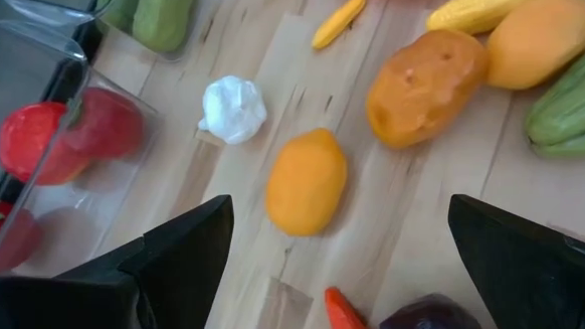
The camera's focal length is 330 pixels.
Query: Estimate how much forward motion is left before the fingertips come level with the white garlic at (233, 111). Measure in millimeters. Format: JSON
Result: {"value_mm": 166}
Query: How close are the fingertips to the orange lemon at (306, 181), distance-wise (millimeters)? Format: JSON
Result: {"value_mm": 116}
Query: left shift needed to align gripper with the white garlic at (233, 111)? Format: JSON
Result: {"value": true}
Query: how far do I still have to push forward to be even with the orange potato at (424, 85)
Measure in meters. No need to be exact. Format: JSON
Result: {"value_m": 0.12}
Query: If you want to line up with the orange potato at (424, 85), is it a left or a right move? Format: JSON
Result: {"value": "right"}
